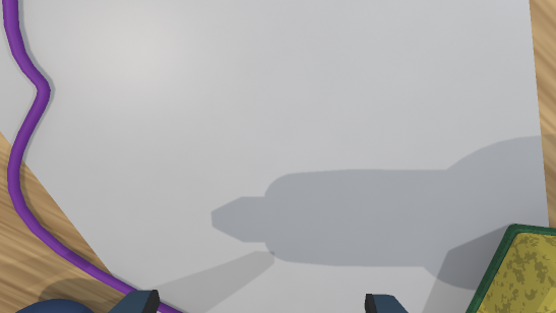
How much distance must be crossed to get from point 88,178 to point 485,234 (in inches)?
8.00

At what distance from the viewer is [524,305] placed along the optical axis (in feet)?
0.544

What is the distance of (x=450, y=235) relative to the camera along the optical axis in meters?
0.186

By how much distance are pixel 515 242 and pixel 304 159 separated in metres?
0.113

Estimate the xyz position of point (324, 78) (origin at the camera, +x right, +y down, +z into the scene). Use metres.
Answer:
(0.020, -0.033, 0.150)

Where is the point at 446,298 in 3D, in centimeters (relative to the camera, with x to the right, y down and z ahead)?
(9.7, 8.2, 20.7)

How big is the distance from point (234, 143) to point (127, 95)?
5.1cm

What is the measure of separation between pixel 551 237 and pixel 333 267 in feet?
0.354

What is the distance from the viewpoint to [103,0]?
13.8cm

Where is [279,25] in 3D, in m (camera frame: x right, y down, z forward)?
(0.000, -0.052, 0.141)

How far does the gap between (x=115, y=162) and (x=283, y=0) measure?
0.107 m

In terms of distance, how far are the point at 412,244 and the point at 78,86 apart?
17.9 centimetres

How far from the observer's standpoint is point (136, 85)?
0.153 metres

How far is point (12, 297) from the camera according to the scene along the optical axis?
212mm

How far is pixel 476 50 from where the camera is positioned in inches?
5.66

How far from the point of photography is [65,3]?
138 millimetres

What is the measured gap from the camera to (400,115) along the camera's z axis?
15.7cm

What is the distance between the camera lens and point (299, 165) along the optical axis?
0.555 feet
